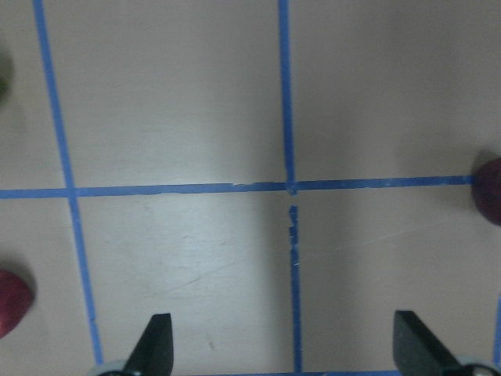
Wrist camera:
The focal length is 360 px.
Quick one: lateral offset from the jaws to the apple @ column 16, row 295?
left by 10.7 inches
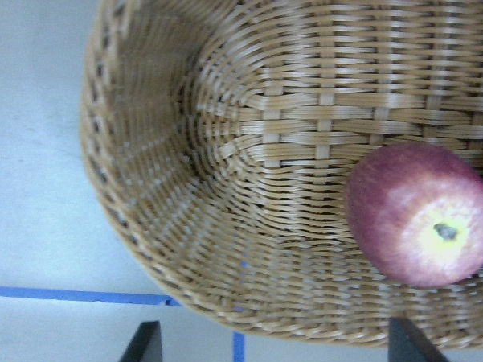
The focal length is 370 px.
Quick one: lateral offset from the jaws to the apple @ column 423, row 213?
right by 2.9 inches
